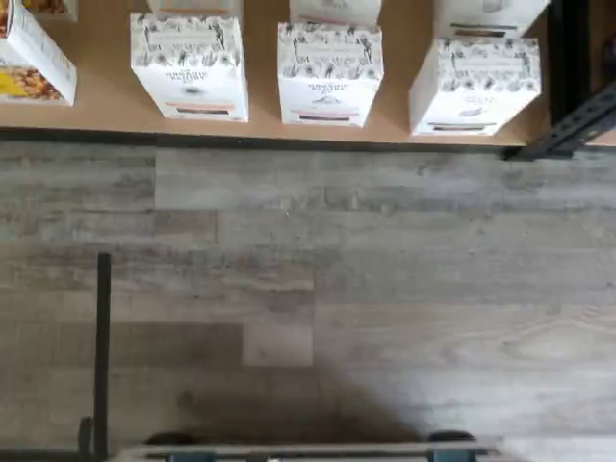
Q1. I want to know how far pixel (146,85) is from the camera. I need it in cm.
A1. Estimated at 72.3 centimeters.

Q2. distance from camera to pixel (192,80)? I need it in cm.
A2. Looks like 70.3 centimeters.

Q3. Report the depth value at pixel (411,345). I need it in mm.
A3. Maybe 886 millimeters.

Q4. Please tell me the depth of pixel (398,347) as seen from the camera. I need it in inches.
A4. About 34.8 inches.

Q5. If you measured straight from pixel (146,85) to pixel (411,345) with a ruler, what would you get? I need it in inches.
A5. roughly 20.7 inches

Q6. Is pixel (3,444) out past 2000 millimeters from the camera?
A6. No.

